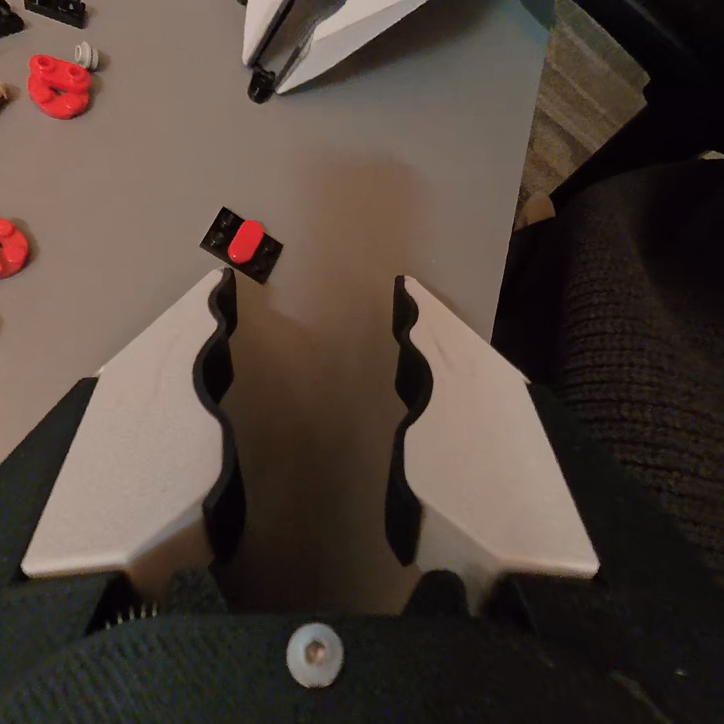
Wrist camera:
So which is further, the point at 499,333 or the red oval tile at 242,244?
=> The point at 499,333.
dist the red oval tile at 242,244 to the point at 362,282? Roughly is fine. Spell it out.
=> Fifty millimetres.
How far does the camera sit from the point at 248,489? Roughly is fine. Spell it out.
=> One hundred forty-six millimetres.
